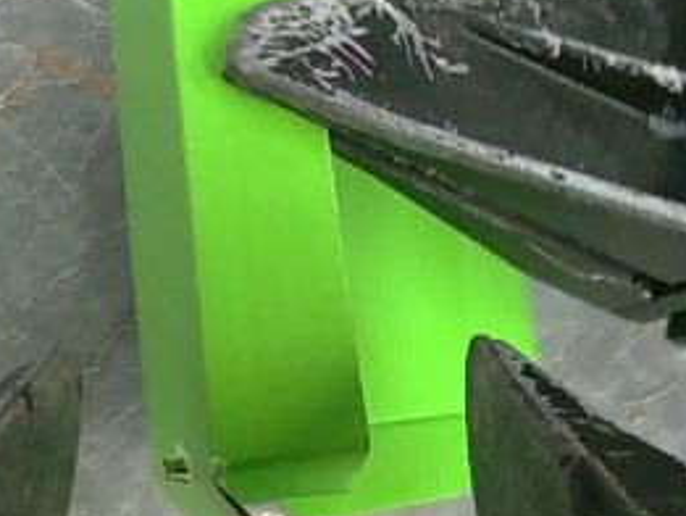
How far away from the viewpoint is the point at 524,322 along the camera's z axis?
24.1 cm

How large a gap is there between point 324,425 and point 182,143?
0.046 metres

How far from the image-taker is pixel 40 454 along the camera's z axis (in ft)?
0.410

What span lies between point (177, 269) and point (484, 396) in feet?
0.169

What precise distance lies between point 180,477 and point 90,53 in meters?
0.149

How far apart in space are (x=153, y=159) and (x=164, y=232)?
0.046 ft

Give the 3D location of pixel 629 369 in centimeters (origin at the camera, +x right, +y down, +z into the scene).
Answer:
(8.5, 3.3, 31.3)

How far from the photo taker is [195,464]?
15.5 cm

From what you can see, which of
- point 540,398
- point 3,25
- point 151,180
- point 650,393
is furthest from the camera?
point 650,393

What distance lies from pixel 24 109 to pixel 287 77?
13.9 centimetres

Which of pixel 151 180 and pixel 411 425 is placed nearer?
pixel 151 180

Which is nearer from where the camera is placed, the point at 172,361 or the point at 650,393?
the point at 172,361

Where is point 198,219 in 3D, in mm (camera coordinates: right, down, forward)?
(-21, -6, 149)

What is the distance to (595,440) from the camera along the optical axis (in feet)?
0.352

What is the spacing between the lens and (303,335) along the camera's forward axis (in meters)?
0.150

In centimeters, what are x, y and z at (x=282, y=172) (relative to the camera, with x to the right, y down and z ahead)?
(-0.9, -1.3, 15.4)

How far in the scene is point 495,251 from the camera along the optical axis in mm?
182

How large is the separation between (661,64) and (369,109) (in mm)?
49

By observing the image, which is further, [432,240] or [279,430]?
[432,240]

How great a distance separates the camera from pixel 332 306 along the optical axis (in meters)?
0.152

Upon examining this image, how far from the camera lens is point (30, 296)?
258mm

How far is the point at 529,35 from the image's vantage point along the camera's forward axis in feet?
0.517

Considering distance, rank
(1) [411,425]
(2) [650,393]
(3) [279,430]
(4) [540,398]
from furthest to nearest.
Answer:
1. (2) [650,393]
2. (1) [411,425]
3. (3) [279,430]
4. (4) [540,398]
